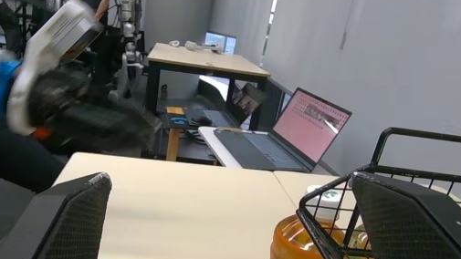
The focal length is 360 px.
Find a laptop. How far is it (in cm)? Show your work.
Position in the image: (310, 121)
Edges: (239, 163), (344, 109)
Apparent span = √((344 - 239)² + (163 - 109)²) = 118 px
Physical span ≈ 36.4 cm
Distance = focal length · physical span / apparent span = 360 · 36.4 / 118 = 111.1 cm
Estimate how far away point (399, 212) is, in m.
0.080
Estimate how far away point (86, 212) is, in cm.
8.2
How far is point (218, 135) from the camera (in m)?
1.288
